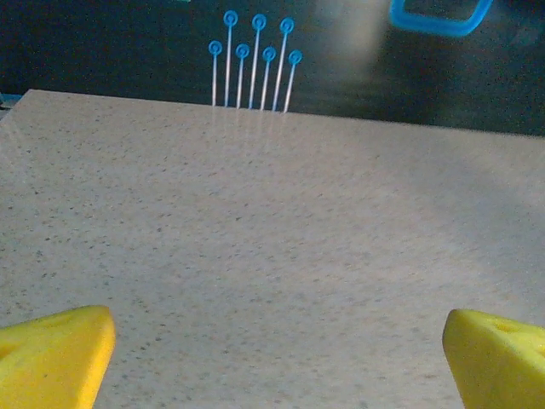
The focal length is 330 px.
<question>Seen from the camera, which is farther off, point (294, 285) or point (131, 48)? Reply in plain English.</question>
<answer>That would be point (131, 48).</answer>
<question>Distance between point (66, 284) and point (294, 285) please
Reply in plain English.</question>
<answer>The distance is about 19.6 cm.</answer>
<question>Determine the distance from point (2, 141) to point (285, 163). Reply in plain English.</question>
<answer>Roughly 33.8 cm in a straight line.</answer>
<question>depth from camera for point (66, 284)
Reply in plain English.</question>
<answer>It's 27.6 cm away.</answer>
<question>dist point (67, 80) to point (131, 48)? Reply in plain English.</question>
<answer>11.0 cm</answer>
<question>Looking at this photo, is point (285, 163) or point (306, 263) farther from where the picture was taken? Reply in plain English.</question>
<answer>Point (285, 163) is the farther one.</answer>
<question>I need to know: is point (2, 141) nearer the camera than point (67, 80) is?</question>
<answer>yes</answer>
